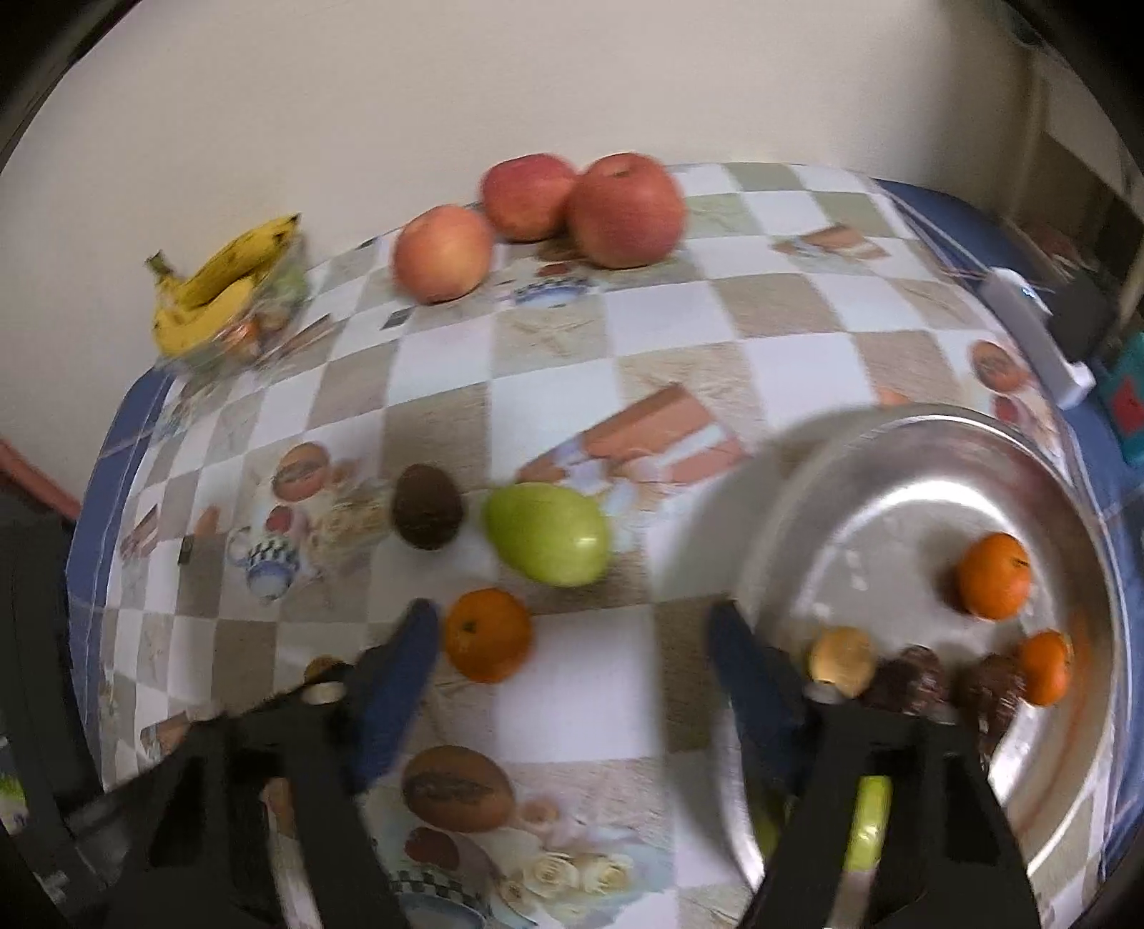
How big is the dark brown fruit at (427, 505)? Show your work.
True size ≈ 3.6 cm
Edge pixels: (400, 539), (452, 477)
Size in the image = sqrt((452 - 400)^2 + (539 - 477)^2) = 81 px
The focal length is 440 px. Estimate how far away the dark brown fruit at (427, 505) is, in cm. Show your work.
Depth = focal length * true size / size in the image = 440 * 3.6 / 81 = 19.6 cm
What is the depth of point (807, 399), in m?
0.19
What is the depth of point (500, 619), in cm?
15.4
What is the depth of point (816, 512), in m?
0.15
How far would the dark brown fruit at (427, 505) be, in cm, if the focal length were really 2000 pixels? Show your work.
Depth = focal length * true size / size in the image = 2000 * 3.6 / 81 = 88.9 cm
